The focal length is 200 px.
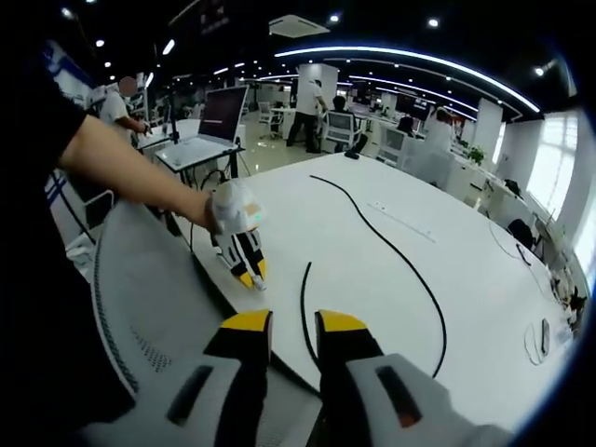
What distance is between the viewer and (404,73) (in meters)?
3.95

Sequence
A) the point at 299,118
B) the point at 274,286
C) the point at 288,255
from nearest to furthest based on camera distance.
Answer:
the point at 274,286 < the point at 288,255 < the point at 299,118

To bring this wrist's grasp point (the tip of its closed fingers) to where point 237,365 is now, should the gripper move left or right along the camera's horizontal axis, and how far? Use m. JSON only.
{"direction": "left", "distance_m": 0.026}

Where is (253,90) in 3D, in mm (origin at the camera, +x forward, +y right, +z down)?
(4766, -1324, -4030)

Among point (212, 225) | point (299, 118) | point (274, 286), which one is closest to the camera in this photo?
point (212, 225)

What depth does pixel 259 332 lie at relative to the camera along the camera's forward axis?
0.08 metres

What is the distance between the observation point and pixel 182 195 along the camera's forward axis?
28.8cm

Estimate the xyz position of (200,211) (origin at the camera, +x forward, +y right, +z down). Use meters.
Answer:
(0.303, -0.164, -0.024)

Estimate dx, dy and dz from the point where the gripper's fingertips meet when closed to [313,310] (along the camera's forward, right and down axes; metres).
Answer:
(0.226, 0.025, 0.100)

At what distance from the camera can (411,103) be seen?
2.40 m

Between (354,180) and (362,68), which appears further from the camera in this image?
(362,68)

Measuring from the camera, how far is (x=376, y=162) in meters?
1.16

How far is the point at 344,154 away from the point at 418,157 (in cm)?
63.1

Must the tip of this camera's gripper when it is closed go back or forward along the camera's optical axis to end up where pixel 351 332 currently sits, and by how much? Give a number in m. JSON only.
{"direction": "back", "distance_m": 0.045}

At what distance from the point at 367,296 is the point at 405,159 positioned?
1.32 metres

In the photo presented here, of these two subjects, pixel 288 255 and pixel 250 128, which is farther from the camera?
pixel 250 128

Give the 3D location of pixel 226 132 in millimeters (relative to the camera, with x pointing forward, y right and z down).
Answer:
(677, -280, -366)

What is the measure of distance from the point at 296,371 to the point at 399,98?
370.0cm

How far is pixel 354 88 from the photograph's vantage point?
299.1 centimetres

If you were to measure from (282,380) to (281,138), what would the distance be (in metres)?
5.18

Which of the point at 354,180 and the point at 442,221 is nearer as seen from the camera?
the point at 442,221

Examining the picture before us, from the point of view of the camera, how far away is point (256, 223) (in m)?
0.29

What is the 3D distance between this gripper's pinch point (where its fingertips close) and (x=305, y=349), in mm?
218

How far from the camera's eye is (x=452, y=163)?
1080 mm

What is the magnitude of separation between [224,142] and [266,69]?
6.19m

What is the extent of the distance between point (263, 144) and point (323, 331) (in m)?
4.63

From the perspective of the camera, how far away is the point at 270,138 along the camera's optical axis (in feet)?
15.64
